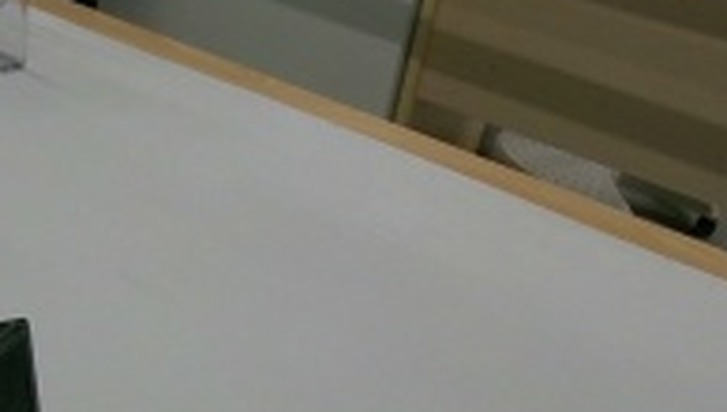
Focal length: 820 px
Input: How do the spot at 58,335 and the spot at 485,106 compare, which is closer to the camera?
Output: the spot at 58,335
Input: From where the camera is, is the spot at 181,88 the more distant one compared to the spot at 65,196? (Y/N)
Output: Y
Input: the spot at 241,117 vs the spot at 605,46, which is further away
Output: the spot at 605,46
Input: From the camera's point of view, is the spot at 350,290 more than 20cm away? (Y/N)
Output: Y
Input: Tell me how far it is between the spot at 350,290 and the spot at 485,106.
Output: 127.5cm
